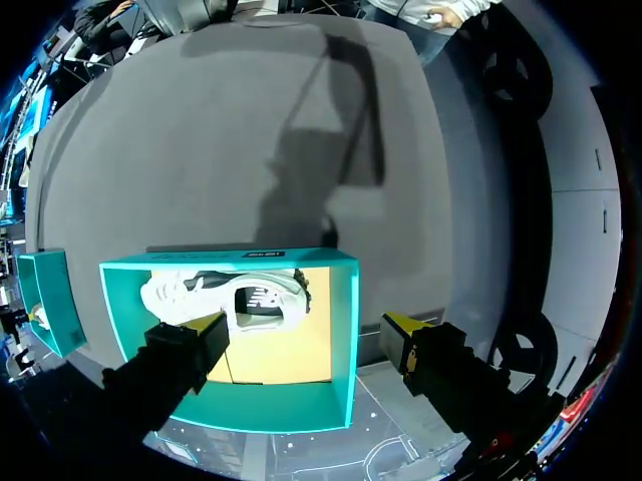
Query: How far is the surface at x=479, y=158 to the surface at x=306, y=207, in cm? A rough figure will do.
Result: approx. 47 centimetres
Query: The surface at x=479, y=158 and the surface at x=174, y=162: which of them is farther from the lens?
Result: the surface at x=479, y=158
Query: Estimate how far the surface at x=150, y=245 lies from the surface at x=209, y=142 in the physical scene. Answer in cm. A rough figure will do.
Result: approx. 23 centimetres
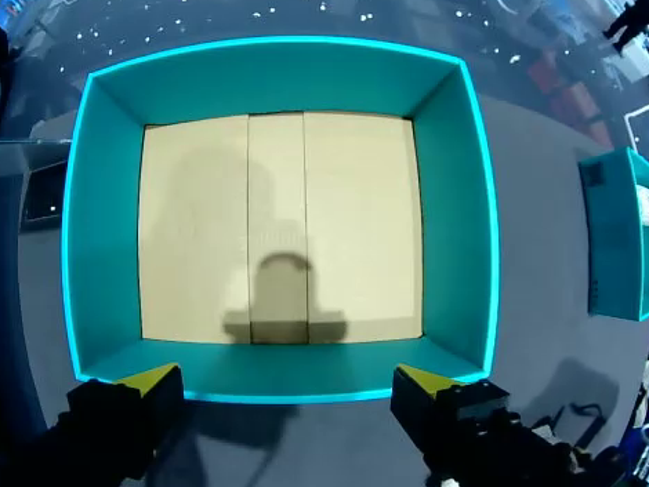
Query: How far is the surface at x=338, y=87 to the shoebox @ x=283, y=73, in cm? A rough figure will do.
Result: approx. 6 centimetres
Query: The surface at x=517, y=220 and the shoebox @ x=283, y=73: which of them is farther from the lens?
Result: the surface at x=517, y=220
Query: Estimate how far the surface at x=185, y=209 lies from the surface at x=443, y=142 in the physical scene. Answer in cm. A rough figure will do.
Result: approx. 30 centimetres
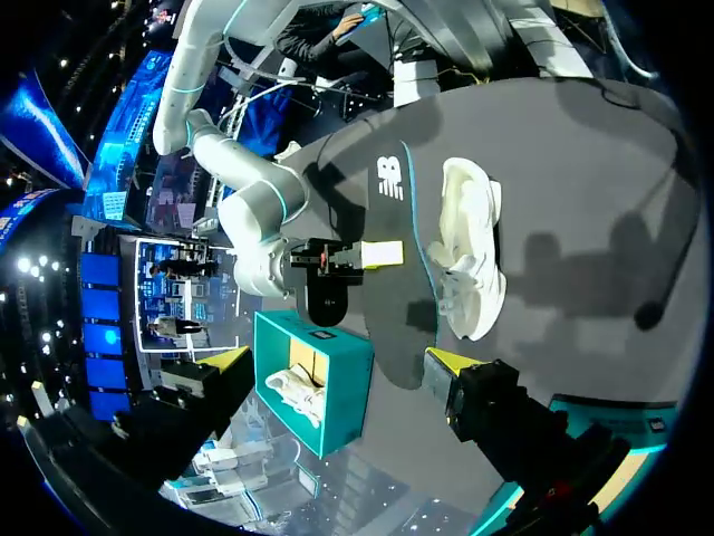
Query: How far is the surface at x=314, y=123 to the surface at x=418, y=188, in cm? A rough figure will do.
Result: approx. 226 centimetres
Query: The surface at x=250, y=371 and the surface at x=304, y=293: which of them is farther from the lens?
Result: the surface at x=304, y=293
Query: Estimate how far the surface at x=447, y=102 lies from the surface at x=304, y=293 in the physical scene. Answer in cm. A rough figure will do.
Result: approx. 51 centimetres
